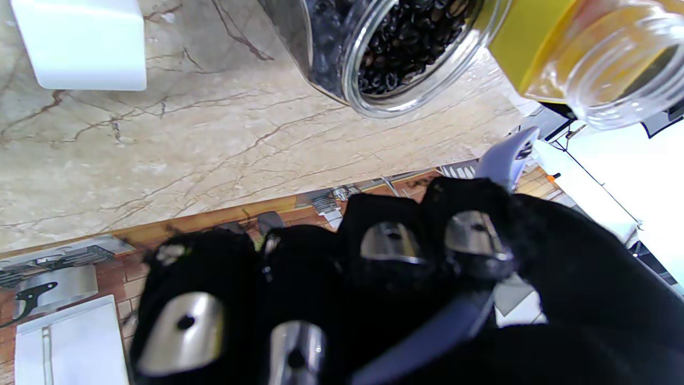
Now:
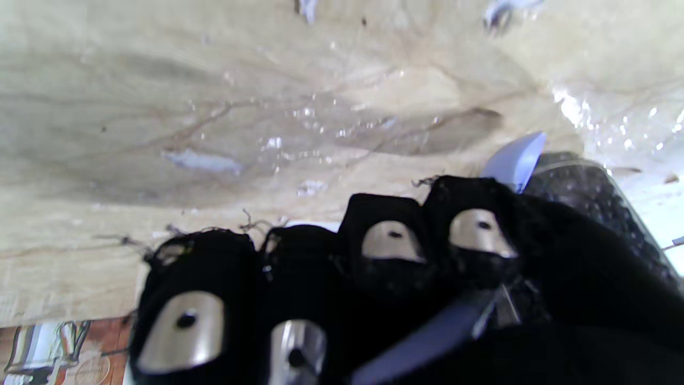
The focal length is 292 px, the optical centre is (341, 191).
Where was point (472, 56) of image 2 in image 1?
out of view
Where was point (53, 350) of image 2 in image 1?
out of view
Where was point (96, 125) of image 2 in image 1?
out of view
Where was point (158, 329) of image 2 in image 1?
on the gripper
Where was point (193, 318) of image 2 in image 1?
on the gripper
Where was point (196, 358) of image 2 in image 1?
on the gripper
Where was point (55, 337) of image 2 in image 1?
out of view
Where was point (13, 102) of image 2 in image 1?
out of view
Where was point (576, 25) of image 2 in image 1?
out of view
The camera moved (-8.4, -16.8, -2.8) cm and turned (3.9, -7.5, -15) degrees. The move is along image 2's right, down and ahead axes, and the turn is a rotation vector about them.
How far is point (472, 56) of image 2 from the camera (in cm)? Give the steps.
Match in image 1: out of view, so can't triangulate
Estimated depth ~ 11.0 cm
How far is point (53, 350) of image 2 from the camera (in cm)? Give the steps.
Match in image 1: out of view, so can't triangulate
Estimated depth ~ 43.1 cm
